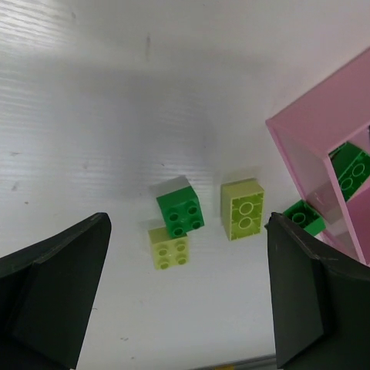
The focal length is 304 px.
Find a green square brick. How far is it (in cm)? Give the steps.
Pixel: (180, 209)
Edges: (174, 191), (188, 231)
Apparent span = √((188 - 174)² + (231 - 191)²) = 42 px
Actual span ≈ 3.5 cm
Depth = focal length × actual span / apparent span = 304 × 3.5 / 42 = 25.3 cm
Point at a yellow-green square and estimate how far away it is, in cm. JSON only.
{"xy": [169, 248], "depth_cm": 25.9}
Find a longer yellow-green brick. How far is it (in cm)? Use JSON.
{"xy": [243, 208], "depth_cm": 26.0}
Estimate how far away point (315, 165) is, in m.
0.21
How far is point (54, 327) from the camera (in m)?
0.10
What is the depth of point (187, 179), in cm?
25.3
